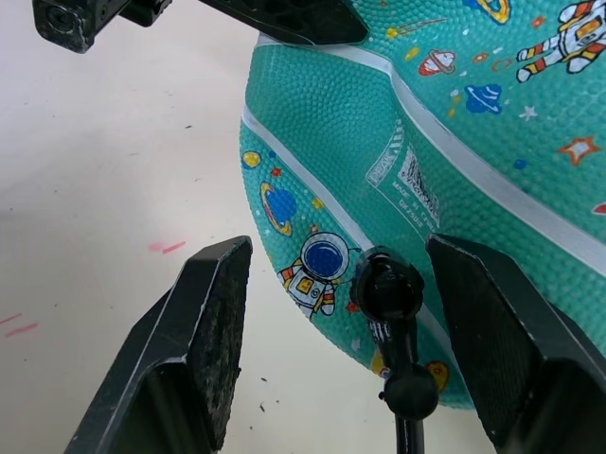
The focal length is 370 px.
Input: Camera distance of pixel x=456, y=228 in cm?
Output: Around 10.1 cm.
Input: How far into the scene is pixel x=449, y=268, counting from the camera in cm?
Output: Around 9.3 cm.
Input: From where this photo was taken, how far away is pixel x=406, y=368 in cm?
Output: Around 9.8 cm.
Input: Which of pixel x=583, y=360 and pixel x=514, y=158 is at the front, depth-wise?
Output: Pixel x=583, y=360.
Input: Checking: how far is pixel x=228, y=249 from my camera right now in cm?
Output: Around 8.7 cm.
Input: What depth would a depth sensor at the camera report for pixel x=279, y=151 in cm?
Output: Around 16.2 cm.
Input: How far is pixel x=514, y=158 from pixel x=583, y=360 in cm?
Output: Around 4.7 cm.
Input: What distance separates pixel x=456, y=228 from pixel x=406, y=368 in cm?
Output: Around 4.0 cm.
